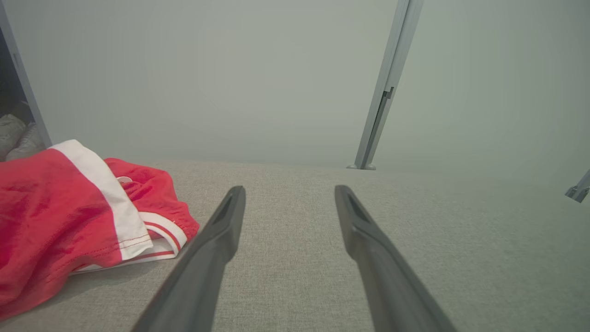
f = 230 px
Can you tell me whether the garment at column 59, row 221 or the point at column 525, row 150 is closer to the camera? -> the garment at column 59, row 221
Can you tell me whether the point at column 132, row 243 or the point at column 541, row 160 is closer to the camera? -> the point at column 132, row 243
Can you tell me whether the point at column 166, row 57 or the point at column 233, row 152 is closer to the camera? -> the point at column 166, row 57
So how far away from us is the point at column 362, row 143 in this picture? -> 0.755 m
